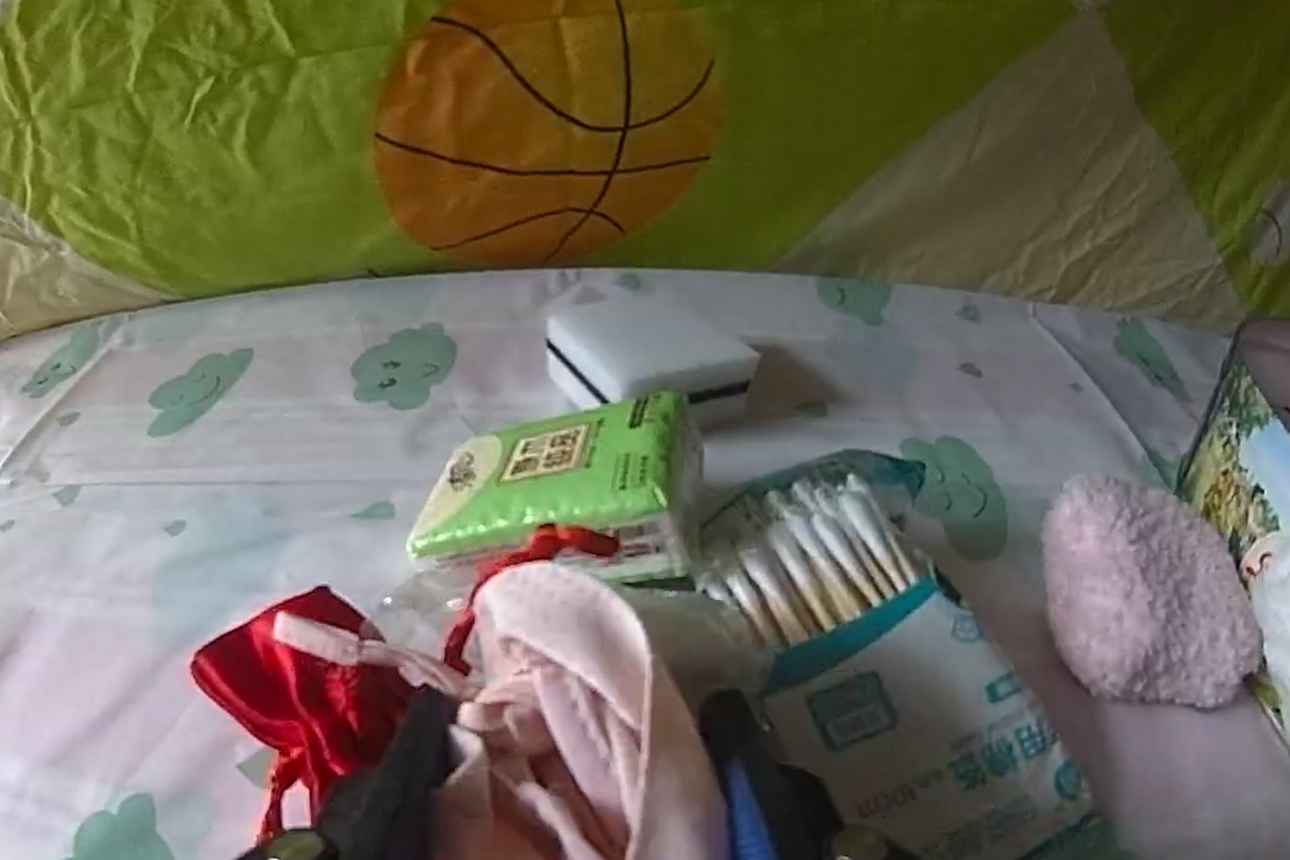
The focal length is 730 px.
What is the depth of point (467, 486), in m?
0.185
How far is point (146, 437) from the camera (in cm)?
26.0
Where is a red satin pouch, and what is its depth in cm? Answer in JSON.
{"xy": [301, 677], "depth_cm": 12.7}
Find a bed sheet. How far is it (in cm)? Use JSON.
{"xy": [1, 549], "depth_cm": 21.0}
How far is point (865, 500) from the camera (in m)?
0.167
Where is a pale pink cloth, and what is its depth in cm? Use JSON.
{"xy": [596, 785], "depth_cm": 9.8}
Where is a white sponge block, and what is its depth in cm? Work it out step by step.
Position in the image: (655, 358)
Edge pixels: (547, 340), (754, 371)
Apparent span = √((754 − 547)² + (371 − 340)²) = 209 px
Physical span ≈ 7.4 cm
Depth = focal length × physical span ÷ apparent span = 730 × 7.4 ÷ 209 = 25.8 cm
